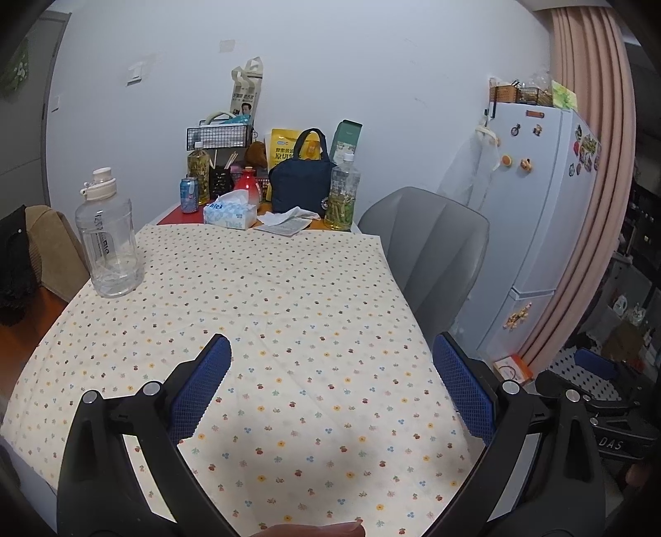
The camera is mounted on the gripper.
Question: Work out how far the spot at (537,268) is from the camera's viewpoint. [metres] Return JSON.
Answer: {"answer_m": 0.850}

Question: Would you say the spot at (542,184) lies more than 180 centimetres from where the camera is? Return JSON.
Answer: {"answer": false}

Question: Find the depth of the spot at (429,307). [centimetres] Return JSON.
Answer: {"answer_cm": 73.9}

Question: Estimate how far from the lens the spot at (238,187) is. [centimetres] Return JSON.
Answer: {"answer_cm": 75.0}

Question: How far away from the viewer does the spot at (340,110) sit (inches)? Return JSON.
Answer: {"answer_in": 37.9}

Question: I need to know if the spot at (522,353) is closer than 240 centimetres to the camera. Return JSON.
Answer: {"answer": true}

